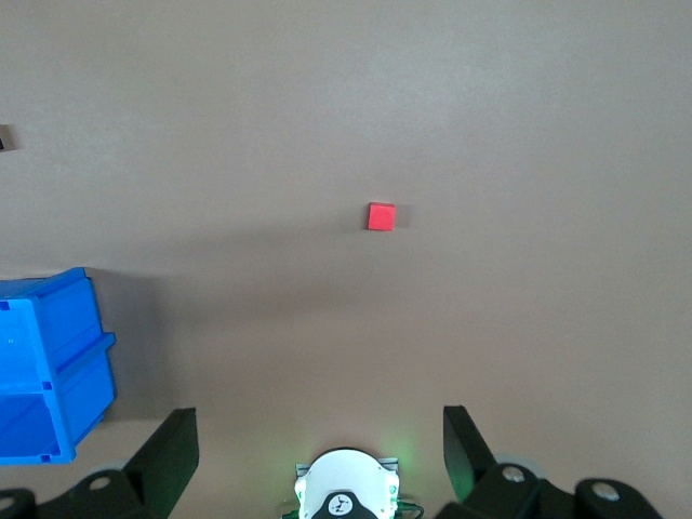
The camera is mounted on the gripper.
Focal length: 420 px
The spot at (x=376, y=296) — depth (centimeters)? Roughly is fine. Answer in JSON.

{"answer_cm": 67}

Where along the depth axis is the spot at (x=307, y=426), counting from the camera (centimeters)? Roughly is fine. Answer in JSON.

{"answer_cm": 74}

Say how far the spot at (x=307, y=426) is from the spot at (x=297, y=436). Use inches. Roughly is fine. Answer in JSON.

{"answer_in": 1}

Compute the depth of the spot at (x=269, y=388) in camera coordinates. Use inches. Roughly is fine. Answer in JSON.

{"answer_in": 28}

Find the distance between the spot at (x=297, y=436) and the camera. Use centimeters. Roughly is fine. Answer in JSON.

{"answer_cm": 74}

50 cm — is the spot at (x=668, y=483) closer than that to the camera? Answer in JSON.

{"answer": false}

